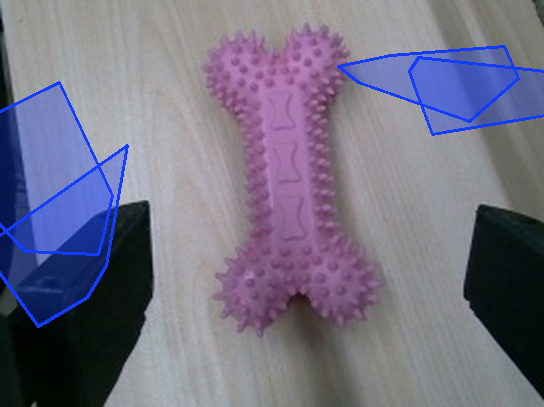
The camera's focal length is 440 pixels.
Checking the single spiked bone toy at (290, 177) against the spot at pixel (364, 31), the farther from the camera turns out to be the spot at pixel (364, 31).
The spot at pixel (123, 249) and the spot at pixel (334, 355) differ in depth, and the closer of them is the spot at pixel (123, 249).
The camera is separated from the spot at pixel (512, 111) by 18.6 centimeters.
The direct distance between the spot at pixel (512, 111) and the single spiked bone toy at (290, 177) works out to 10.5 centimeters.
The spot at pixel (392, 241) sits 17.8 centimeters from the camera.
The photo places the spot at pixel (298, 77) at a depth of 16.7 centimeters.
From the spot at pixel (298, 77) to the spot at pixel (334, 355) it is 10.9 centimeters.
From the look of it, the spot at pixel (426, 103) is 18.9 centimeters from the camera.
